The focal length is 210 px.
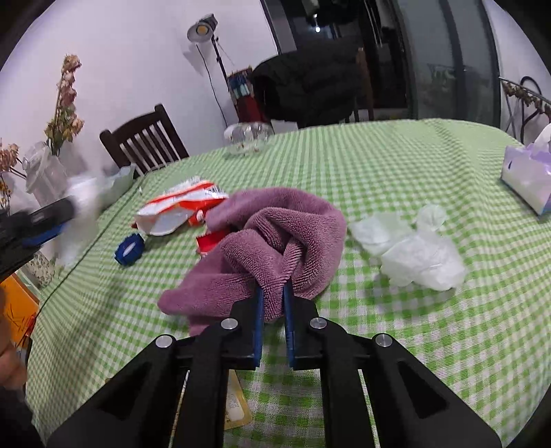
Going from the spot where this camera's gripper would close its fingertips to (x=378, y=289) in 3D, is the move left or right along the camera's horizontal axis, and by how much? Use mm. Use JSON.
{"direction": "right", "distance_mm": 77}

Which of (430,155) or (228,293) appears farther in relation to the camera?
(430,155)

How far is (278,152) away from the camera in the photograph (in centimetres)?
38.8

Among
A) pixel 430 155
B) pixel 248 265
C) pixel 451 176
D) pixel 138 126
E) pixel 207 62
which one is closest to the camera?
pixel 248 265

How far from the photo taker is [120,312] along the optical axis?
0.613 feet

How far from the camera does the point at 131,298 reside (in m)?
0.199

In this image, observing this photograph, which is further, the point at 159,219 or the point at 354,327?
the point at 159,219

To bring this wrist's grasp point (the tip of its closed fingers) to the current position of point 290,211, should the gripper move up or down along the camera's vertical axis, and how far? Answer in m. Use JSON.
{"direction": "up", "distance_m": 0.047}

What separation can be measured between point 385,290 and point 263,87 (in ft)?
3.080

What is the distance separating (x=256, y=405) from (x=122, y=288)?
8.75 inches

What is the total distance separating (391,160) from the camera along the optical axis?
0.884 feet

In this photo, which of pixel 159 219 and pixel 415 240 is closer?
pixel 415 240

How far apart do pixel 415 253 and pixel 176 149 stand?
104.0 centimetres

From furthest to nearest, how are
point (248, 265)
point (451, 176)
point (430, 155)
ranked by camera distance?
point (430, 155), point (451, 176), point (248, 265)

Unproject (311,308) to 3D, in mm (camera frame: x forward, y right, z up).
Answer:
(87, 16, -35)

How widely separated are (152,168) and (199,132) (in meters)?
0.660

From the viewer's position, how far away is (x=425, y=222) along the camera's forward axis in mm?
169

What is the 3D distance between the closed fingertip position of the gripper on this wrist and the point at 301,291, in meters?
0.017

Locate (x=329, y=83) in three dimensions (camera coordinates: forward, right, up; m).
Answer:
(0.677, 0.219, 0.576)

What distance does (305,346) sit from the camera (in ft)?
0.217

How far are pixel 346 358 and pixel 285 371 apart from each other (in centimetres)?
8.1

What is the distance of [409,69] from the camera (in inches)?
43.70

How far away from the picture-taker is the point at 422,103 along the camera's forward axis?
129.5 cm

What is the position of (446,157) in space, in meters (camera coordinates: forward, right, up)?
(0.240, 0.274, 0.113)

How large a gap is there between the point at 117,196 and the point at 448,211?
28.93 inches

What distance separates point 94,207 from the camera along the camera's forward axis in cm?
45.9

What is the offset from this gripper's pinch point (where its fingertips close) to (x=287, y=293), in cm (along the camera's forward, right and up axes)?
(-3.1, 0.5, 0.5)
